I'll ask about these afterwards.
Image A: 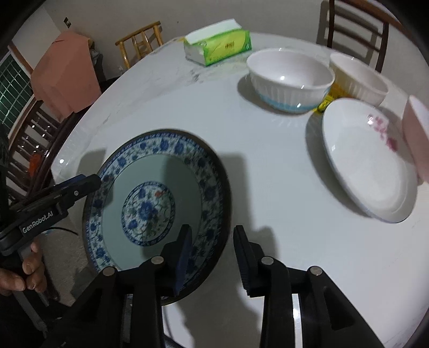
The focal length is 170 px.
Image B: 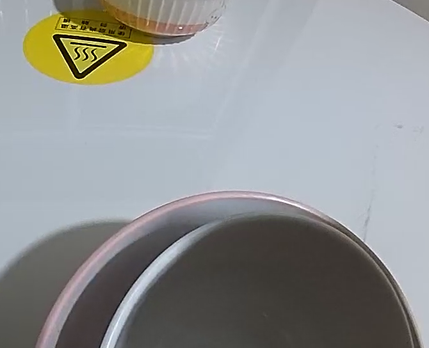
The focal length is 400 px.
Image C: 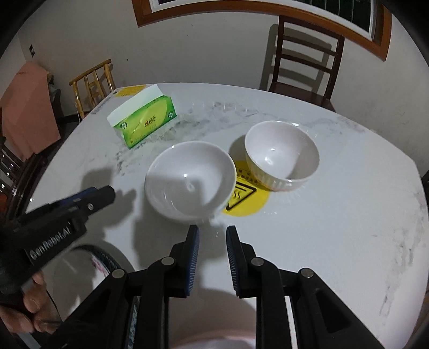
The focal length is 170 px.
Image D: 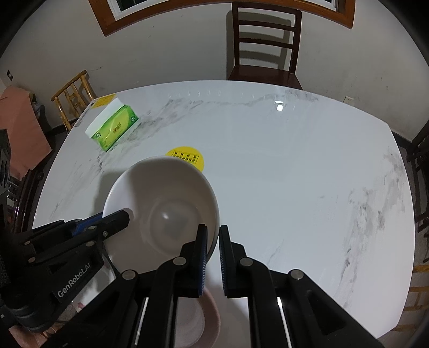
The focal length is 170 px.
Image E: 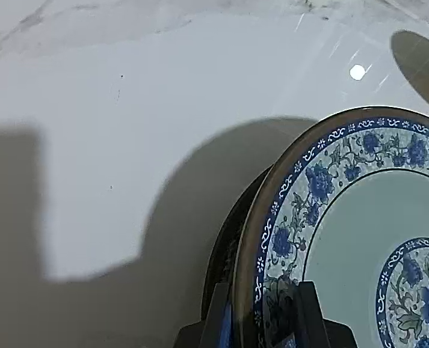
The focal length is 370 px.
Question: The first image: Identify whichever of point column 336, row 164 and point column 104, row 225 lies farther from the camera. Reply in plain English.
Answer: Of point column 336, row 164 and point column 104, row 225, the more distant from the viewpoint is point column 104, row 225.

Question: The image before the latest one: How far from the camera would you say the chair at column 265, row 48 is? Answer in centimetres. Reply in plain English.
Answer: The camera is separated from the chair at column 265, row 48 by 68.6 centimetres.

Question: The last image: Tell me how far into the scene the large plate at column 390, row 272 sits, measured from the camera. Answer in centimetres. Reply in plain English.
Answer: The photo places the large plate at column 390, row 272 at a depth of 14.5 centimetres.

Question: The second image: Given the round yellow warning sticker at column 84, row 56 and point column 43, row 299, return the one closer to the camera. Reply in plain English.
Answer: Comparing the round yellow warning sticker at column 84, row 56 and point column 43, row 299, the smaller distance from the camera belongs to point column 43, row 299.

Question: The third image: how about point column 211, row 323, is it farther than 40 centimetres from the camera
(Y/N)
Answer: N.

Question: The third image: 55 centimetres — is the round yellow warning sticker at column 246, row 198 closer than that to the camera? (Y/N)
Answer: Y.

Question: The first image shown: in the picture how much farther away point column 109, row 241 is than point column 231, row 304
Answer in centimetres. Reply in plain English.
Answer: With point column 231, row 304 set to zero depth, point column 109, row 241 sits at 4.2 centimetres.

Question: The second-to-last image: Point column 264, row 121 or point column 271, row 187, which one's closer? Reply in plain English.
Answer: In the depth comparison of point column 271, row 187 and point column 264, row 121, the closer one is point column 271, row 187.

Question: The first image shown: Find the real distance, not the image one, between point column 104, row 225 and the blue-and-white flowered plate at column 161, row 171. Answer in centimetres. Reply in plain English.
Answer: From point column 104, row 225 to the blue-and-white flowered plate at column 161, row 171 it is 10.5 centimetres.

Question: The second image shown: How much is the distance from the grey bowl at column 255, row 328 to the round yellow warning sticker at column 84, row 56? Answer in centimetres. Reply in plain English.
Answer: In the real scene, the grey bowl at column 255, row 328 and the round yellow warning sticker at column 84, row 56 are separated by 22.3 centimetres, point to point.

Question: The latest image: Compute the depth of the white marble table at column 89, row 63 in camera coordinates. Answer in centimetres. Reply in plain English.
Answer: The photo places the white marble table at column 89, row 63 at a depth of 20.8 centimetres.

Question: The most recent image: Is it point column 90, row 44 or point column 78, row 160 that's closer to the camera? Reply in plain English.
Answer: Of the two, point column 90, row 44 and point column 78, row 160, the one nearest the camera is point column 78, row 160.

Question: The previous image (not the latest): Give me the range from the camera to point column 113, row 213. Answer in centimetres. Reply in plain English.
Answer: Point column 113, row 213 is at a depth of 13.7 centimetres.

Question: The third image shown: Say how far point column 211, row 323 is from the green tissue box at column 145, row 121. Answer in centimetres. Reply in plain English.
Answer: The direct distance between point column 211, row 323 and the green tissue box at column 145, row 121 works out to 36.7 centimetres.

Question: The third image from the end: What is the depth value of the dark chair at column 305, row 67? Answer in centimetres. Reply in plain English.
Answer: The dark chair at column 305, row 67 is at a depth of 65.2 centimetres.

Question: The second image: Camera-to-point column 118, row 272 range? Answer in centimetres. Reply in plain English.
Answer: Seen from the camera, point column 118, row 272 lies at a depth of 11.4 centimetres.

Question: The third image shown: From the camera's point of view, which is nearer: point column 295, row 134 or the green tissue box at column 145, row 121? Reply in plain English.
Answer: In the comparison between point column 295, row 134 and the green tissue box at column 145, row 121, the closer to the camera is point column 295, row 134.

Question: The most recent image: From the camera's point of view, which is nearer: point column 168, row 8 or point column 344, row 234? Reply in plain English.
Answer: Between point column 168, row 8 and point column 344, row 234, the lens is nearest to point column 344, row 234.

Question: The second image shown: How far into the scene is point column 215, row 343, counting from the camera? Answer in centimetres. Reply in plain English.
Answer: Point column 215, row 343 lies at roughly 15.0 centimetres from the camera.

